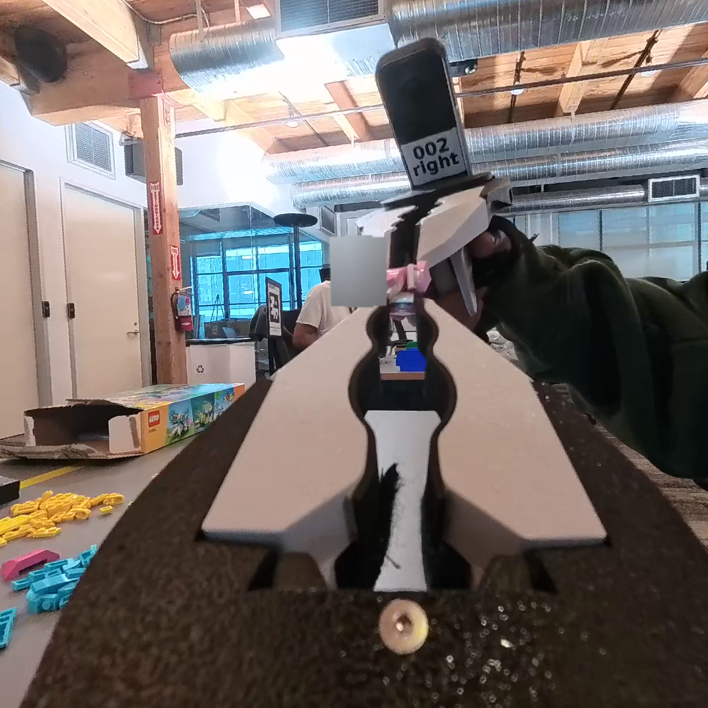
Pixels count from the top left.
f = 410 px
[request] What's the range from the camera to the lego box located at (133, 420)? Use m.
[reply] Around 0.575 meters.
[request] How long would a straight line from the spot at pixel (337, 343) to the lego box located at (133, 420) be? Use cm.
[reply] Roughly 55.0 centimeters.
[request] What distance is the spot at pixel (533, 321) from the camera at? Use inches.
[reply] About 11.0 inches from the camera.
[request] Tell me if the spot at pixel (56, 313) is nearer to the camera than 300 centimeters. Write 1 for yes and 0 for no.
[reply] 0
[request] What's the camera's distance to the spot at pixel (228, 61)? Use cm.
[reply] 274.7 centimeters.
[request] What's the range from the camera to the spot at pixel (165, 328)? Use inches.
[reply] It's roughly 146.8 inches from the lens.
